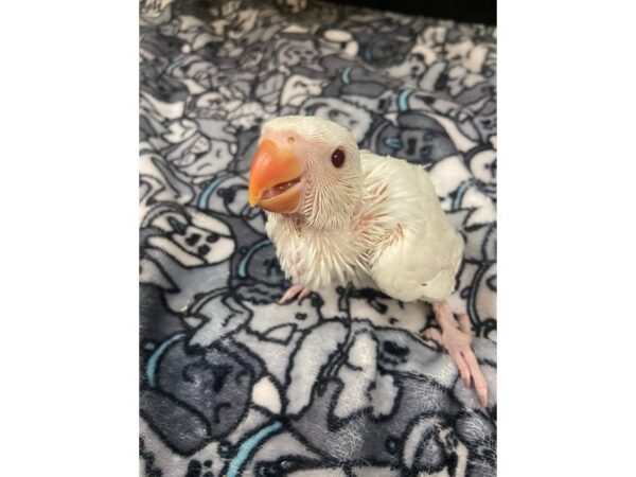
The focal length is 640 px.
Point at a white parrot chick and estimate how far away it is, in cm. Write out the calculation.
Pixel: (359, 224)
Edge pixels: (262, 135), (487, 389)
Size in the image = √((487 − 262)² + (389 − 135)²) = 339 px
Physical size ≈ 13.5 cm
Distance = focal length × physical size / size in the image = 640 × 13.5 / 339 = 25.5 cm
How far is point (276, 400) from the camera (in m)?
0.264
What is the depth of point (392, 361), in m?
0.278
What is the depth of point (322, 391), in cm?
26.7
